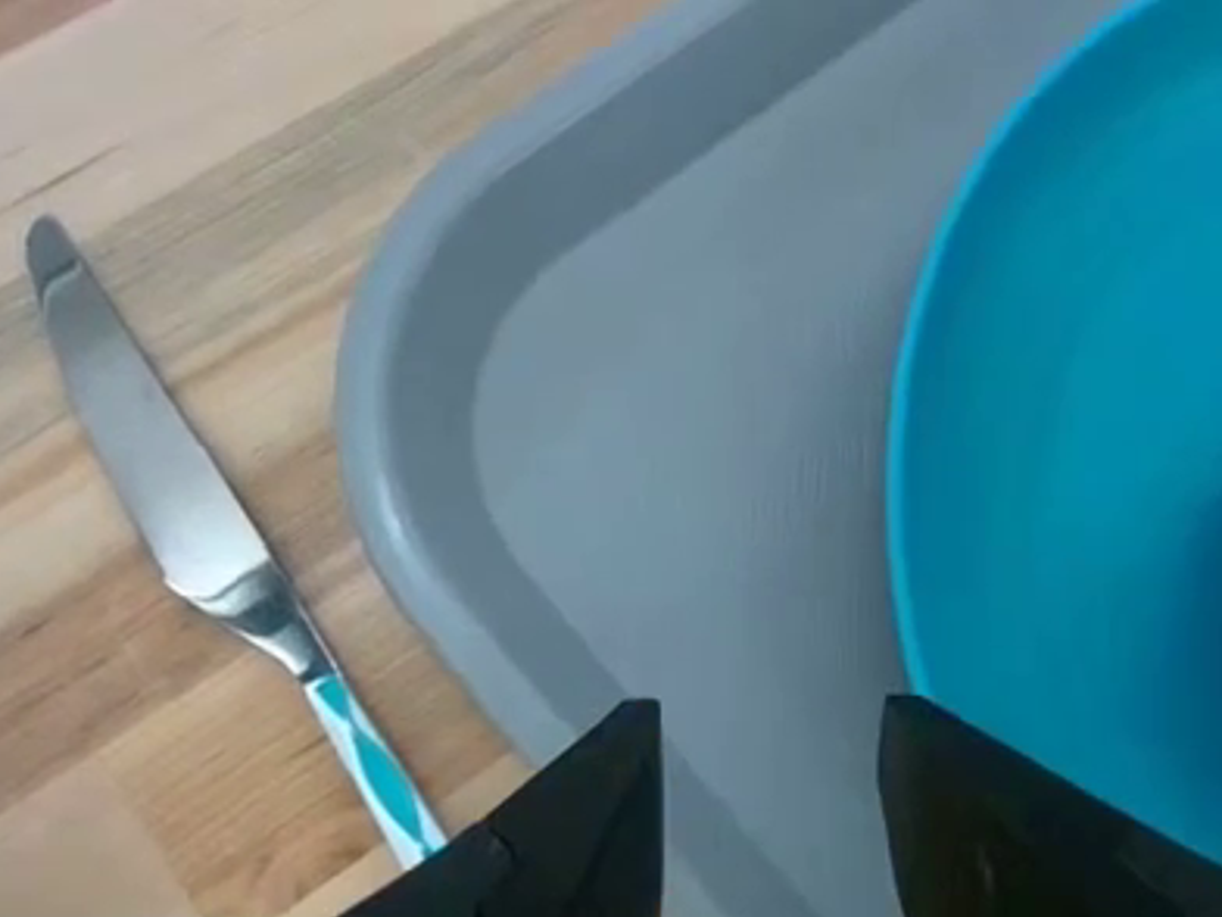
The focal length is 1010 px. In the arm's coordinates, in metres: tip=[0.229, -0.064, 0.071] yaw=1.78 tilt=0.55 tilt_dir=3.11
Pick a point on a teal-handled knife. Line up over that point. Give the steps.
Teal-handled knife: at (191, 528)
Going straight down, the gripper lands at: (683, 749)
Error right in the image: about -0.094 m
Error up in the image: about 0.042 m
Image right, in the arm's axes = (cos(yaw), sin(yaw)) = (cos(1.78), sin(1.78)) = (-0.208, 0.978)
Image up, in the arm's axes = (-sin(yaw), cos(yaw)) = (-0.978, -0.208)
Move = error right * image right + error up * image up = -0.094 * (-0.208, 0.978) + 0.042 * (-0.978, -0.208) = (-0.022, -0.101) m
Target = tip + move = (0.229, -0.064) + (-0.022, -0.101) = (0.207, -0.165) m
Length of the move = sqrt((-0.022)^2 + (-0.101)^2) = 0.103 m
Lined up already (within 0.02 m)? 0.103 >= 0.02, so no
